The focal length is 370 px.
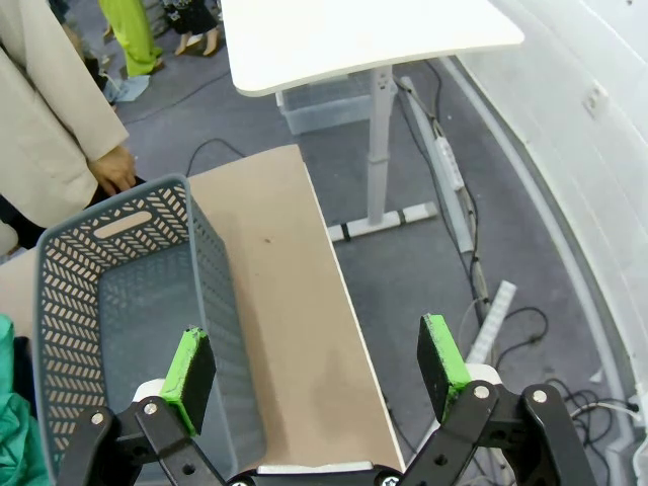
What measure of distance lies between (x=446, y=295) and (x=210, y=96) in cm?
157.9

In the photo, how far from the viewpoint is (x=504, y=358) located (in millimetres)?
1188

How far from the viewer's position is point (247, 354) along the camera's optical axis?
401 millimetres

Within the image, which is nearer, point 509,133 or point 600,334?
point 600,334

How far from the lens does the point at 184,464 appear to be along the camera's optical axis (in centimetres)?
7.0

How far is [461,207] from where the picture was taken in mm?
1430

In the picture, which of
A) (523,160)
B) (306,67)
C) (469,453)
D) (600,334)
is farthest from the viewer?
(523,160)

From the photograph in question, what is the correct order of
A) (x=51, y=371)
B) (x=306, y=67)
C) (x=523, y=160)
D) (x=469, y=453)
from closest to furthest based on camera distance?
1. (x=469, y=453)
2. (x=51, y=371)
3. (x=306, y=67)
4. (x=523, y=160)

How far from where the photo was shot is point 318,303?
1.360 ft

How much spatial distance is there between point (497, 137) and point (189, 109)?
159.5 centimetres

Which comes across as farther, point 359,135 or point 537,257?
point 359,135

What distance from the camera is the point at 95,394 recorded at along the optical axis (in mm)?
371

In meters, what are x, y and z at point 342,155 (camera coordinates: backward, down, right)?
(-1.601, -0.421, 0.083)

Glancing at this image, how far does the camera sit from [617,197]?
37.26 inches

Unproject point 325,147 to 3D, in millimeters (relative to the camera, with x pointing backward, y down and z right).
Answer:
(-1631, -467, 7)

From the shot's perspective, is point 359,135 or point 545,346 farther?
point 359,135

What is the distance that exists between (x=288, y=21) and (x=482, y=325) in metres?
1.146

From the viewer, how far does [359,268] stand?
138.3cm

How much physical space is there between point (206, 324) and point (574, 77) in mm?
1325

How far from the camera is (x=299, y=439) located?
358mm

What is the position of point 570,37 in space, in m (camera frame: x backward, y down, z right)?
(-0.873, -0.703, 0.816)

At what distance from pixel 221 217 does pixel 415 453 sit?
1.064 metres

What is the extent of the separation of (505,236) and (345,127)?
87.2 centimetres
